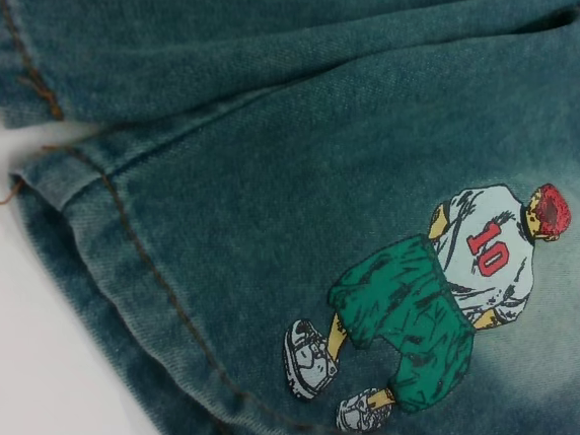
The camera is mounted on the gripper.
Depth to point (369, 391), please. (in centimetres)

21.5 cm

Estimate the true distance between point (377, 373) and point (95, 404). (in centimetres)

9.8 cm

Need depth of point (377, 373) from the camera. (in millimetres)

218 mm

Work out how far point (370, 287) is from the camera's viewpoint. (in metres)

0.225 m

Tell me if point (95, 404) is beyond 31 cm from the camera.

no

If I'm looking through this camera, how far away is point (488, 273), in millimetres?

264 mm

